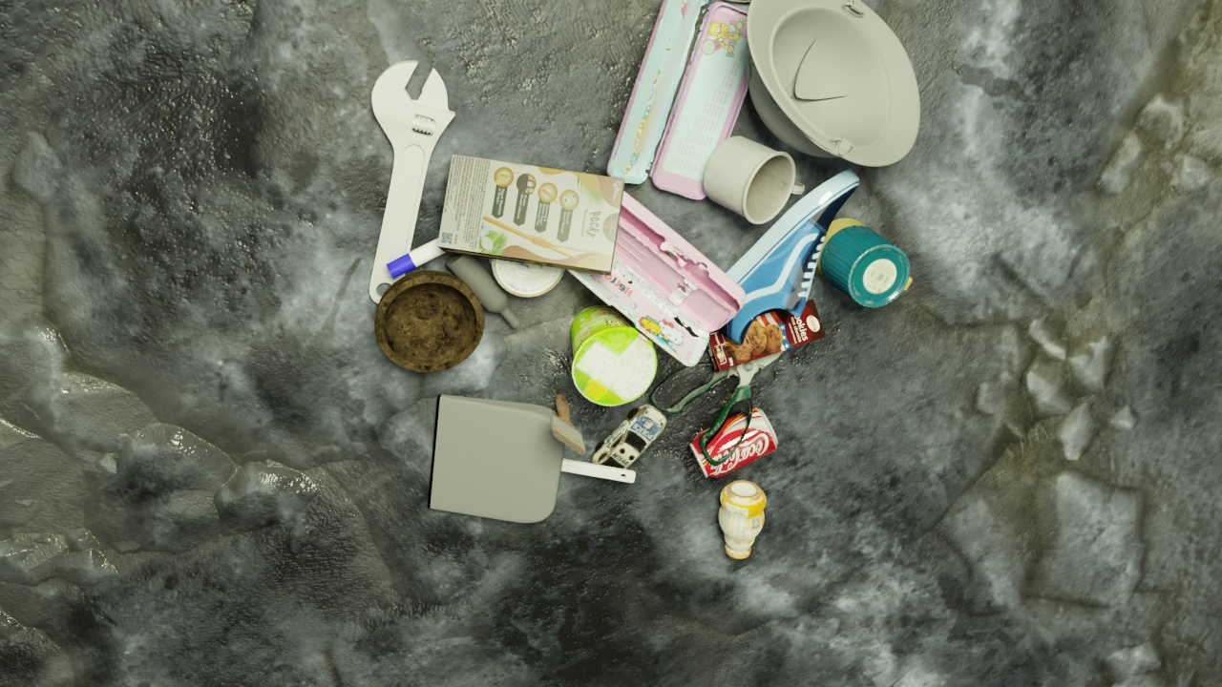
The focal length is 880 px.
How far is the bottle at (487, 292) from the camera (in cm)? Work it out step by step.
Endpoints: (454, 255), (519, 327)
Physical span: about 11.3 cm
Span in pixels = sqrt((519 - 454)^2 + (327 - 255)^2) = 97 px
Distance = focal length * physical span / span in pixels = 880 * 11.3 / 97 = 102.5 cm
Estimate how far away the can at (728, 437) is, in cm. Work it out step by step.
Endpoints: (696, 461), (771, 423)
Physical span: about 11.1 cm
Span in pixels = sqrt((771 - 696)^2 + (461 - 423)^2) = 84 px
Distance = focal length * physical span / span in pixels = 880 * 11.1 / 84 = 116.3 cm
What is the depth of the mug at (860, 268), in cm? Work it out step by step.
Endpoints: (827, 230), (909, 287)
Physical span: about 12.1 cm
Span in pixels = sqrt((909 - 827)^2 + (287 - 230)^2) = 100 px
Distance = focal length * physical span / span in pixels = 880 * 12.1 / 100 = 106.5 cm
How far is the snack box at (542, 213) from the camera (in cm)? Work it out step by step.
Endpoints: (444, 201), (618, 227)
Physical span: about 19.0 cm
Span in pixels = sqrt((618 - 444)^2 + (227 - 201)^2) = 176 px
Distance = focal length * physical span / span in pixels = 880 * 19.0 / 176 = 95.0 cm
